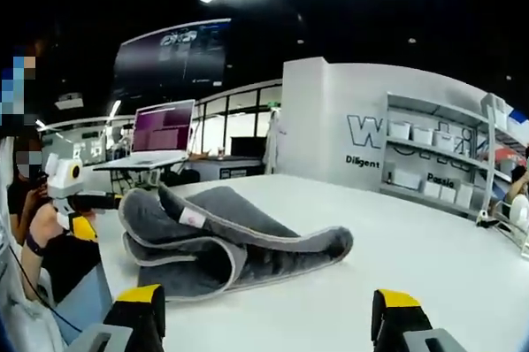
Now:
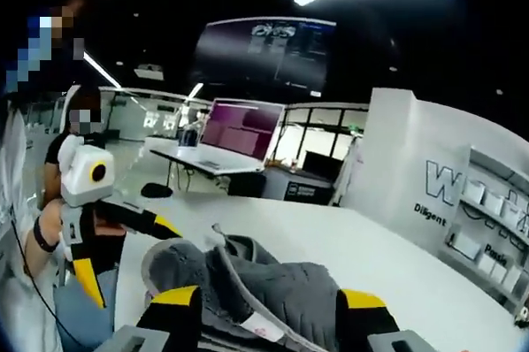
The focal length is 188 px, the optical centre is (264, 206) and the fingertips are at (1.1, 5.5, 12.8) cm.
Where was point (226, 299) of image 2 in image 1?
[169, 210]
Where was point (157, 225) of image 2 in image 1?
[117, 200]
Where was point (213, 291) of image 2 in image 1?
[162, 210]
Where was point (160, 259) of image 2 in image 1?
[128, 201]
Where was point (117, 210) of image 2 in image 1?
[87, 199]
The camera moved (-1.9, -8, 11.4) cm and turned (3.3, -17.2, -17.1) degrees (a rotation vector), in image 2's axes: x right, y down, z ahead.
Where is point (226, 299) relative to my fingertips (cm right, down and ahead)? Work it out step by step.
Match in image 1: (169, 210)
Lens distortion: too large to triangulate
Depth ≈ 13.3 cm
Right of the camera ≈ -3.1 cm
Down from the camera ≈ 7.4 cm
From the fingertips = (right, down, depth) − fingertips = (-3.1, 7.4, 13.3) − (1.1, 5.5, 12.8) = (-4.2, 1.9, 0.5) cm
Would the fingertips close on that exact spot? no
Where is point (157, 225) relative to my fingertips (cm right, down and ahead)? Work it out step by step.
Match in image 1: (117, 200)
Lens distortion: too large to triangulate
Depth ≈ 23.0 cm
Right of the camera ≈ -15.1 cm
Down from the camera ≈ 2.8 cm
From the fingertips = (right, down, depth) − fingertips = (-15.1, 2.8, 23.0) − (1.1, 5.5, 12.8) = (-16.2, -2.7, 10.2) cm
Would the fingertips close on that exact spot? no
